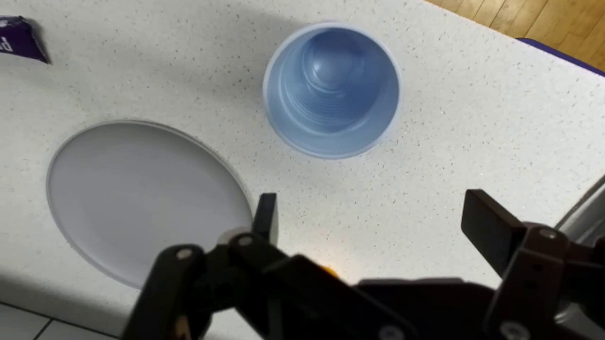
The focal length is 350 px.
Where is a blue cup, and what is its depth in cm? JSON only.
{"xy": [332, 90], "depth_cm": 34.1}
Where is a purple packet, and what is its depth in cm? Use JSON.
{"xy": [21, 40], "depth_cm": 34.7}
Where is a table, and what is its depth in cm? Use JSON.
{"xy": [420, 170], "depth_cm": 39.2}
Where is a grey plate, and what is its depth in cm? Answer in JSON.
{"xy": [142, 198], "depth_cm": 44.0}
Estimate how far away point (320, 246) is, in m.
0.455
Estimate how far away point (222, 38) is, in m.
0.346
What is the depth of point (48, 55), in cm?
37.1
